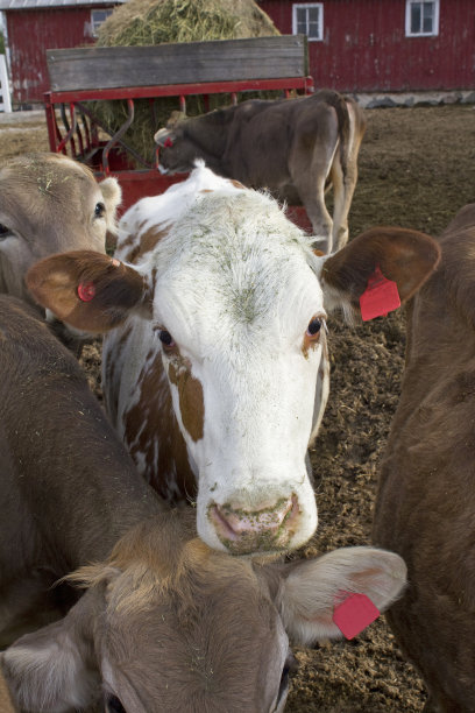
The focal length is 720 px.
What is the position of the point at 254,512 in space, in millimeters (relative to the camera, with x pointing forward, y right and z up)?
(1771, 42, -385)

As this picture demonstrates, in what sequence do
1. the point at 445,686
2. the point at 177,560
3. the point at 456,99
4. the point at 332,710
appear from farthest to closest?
1. the point at 456,99
2. the point at 332,710
3. the point at 445,686
4. the point at 177,560

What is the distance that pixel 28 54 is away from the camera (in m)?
24.3

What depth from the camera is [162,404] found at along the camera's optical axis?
118 inches

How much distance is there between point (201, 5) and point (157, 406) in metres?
9.27

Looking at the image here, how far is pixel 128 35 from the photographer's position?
10227mm

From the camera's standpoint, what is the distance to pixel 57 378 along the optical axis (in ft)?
8.28

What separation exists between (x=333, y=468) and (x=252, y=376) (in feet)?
7.70

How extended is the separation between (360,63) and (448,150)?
11.8 metres

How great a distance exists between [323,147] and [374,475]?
4997mm

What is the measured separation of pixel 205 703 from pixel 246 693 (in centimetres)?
9

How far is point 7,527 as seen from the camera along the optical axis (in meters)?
2.32

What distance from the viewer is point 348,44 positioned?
873 inches

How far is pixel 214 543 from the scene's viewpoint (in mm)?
1757

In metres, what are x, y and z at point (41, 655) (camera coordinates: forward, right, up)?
(1.69, -0.46, -0.70)

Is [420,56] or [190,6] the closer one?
[190,6]

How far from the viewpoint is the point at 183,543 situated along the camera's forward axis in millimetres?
1765

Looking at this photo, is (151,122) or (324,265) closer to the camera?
(324,265)

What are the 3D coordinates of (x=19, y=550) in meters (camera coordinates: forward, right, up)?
(2.32, -0.71, -0.63)

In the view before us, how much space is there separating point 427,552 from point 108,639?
1.11 m

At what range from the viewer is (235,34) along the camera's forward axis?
418 inches

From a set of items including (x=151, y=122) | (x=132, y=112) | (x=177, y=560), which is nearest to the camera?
(x=177, y=560)

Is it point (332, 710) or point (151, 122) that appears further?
point (151, 122)
